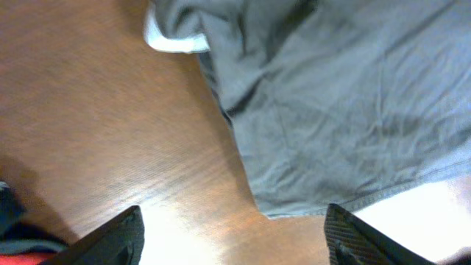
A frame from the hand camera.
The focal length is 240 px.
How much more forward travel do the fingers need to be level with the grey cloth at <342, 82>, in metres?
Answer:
Estimated 0.156 metres.
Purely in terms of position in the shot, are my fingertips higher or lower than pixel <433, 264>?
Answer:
In the shot, the fingertips appear higher than pixel <433, 264>.
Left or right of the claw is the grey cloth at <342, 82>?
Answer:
Pretty sure it's right.
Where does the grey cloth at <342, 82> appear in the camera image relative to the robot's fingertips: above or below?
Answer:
In the camera image, the grey cloth at <342, 82> is above the robot's fingertips.
